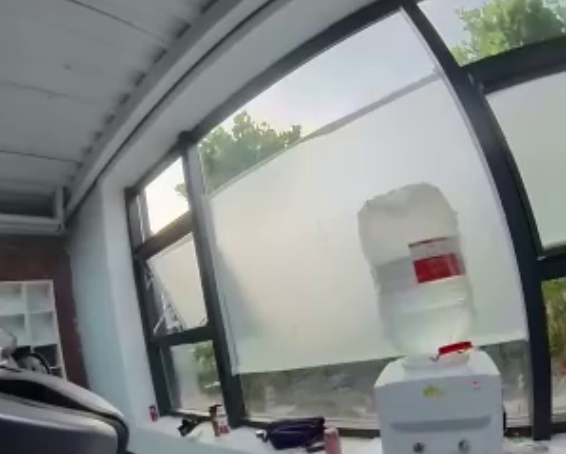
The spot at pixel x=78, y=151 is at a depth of 2406 mm.
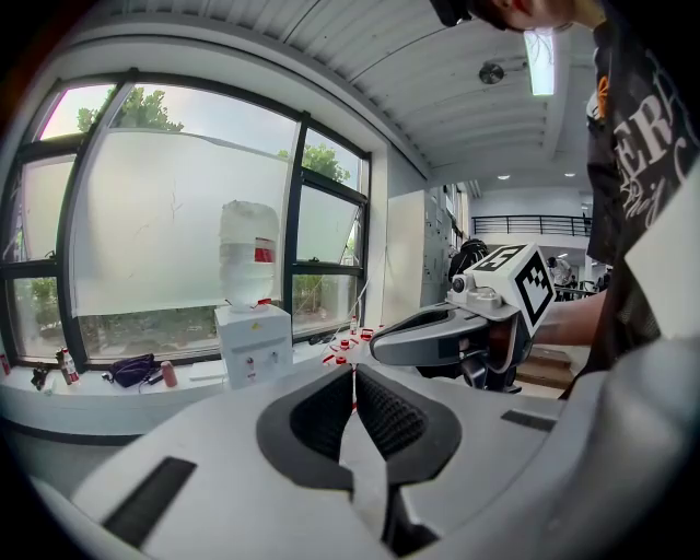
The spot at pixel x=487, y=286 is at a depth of 152 mm.
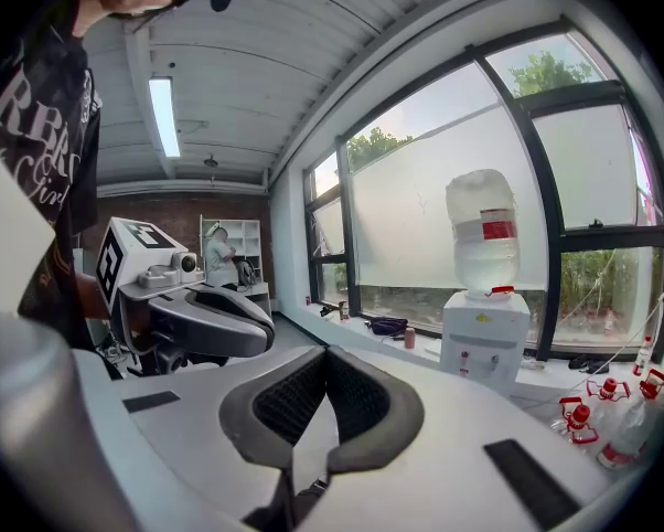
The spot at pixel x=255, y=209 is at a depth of 3086 mm.
